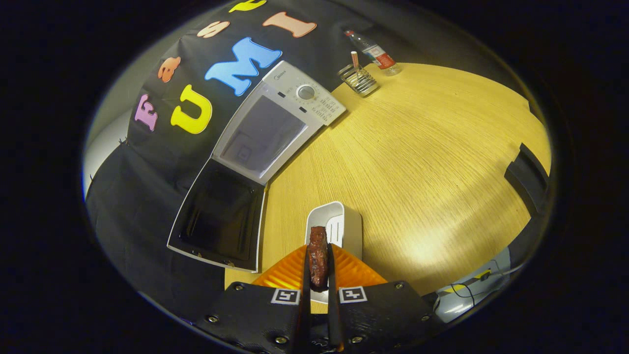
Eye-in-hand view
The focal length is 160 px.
Question: At what distance from the camera does the big wooden table at x=417, y=162 appear? No need to be exact. Don't use digits.
Answer: eighteen centimetres

Question: What is the depth value of the round knob at x=305, y=92? No need to be exact. Don't use digits.
Answer: thirty-one centimetres

Question: Find which of the surface at x=442, y=237 and the surface at x=286, y=220 lies farther from the camera.
Answer: the surface at x=286, y=220

Question: Estimate the camera's range to the surface at x=249, y=279. No need to be exact. Don't use digits.
Answer: thirty-four centimetres

